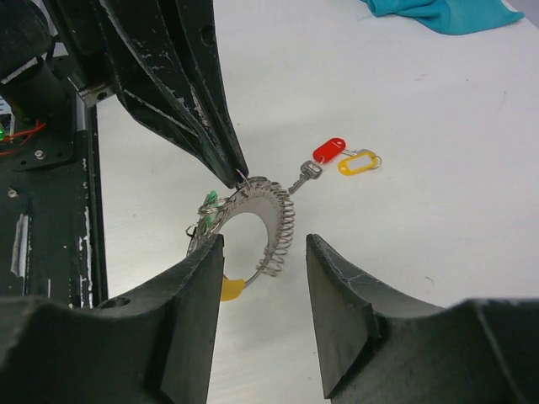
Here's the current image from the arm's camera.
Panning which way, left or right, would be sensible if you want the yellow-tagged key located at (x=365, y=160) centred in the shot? Right.
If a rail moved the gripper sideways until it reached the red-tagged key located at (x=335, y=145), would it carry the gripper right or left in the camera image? Right.
